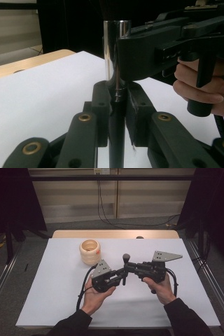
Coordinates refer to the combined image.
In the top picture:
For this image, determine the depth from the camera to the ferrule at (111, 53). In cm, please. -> It's roughly 7.5 centimetres from the lens.
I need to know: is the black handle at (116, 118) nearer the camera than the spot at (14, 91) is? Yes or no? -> yes
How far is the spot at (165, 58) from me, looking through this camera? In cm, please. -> Around 8.5 centimetres.
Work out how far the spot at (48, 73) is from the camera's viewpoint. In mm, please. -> That's 420 millimetres.
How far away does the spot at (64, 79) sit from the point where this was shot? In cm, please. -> Depth: 40.6 centimetres.
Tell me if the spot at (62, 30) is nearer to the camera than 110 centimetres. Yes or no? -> no
